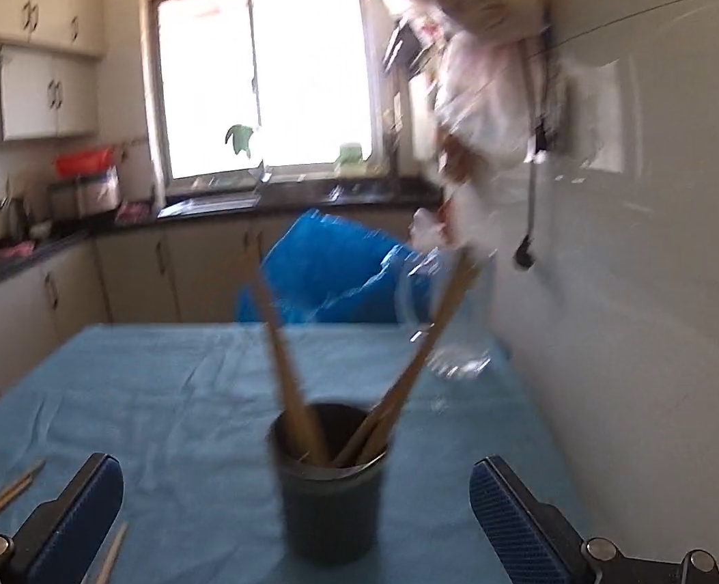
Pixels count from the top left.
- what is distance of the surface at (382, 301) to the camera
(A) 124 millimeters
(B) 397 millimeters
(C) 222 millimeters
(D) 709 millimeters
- D
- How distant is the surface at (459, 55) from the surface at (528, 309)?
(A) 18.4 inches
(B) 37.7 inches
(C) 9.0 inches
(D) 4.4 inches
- A
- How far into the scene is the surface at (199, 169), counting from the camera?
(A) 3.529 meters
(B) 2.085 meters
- B
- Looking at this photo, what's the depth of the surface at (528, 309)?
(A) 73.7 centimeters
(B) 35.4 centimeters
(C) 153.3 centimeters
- A
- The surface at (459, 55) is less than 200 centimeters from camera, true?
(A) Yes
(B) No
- A
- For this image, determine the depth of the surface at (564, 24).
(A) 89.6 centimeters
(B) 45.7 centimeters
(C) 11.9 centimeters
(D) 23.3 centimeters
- B
